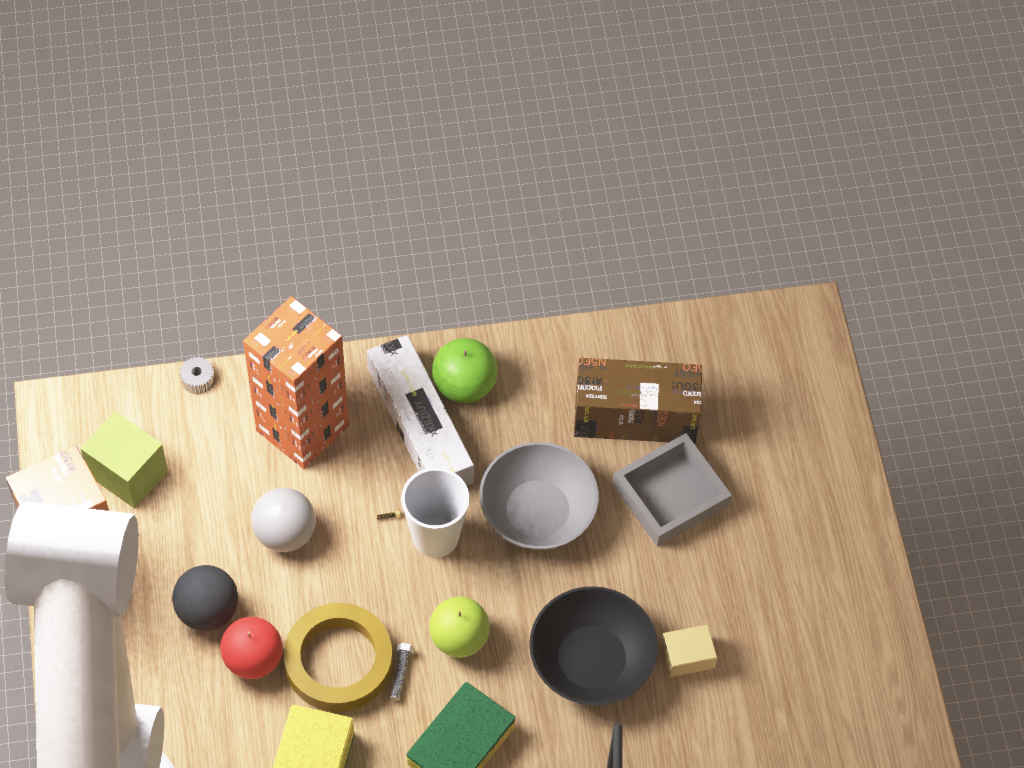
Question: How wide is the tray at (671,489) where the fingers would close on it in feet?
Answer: Probably around 0.3 feet.

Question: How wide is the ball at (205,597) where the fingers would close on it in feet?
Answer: Probably around 0.2 feet.

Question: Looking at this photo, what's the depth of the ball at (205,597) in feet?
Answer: The depth is 7.9 feet.

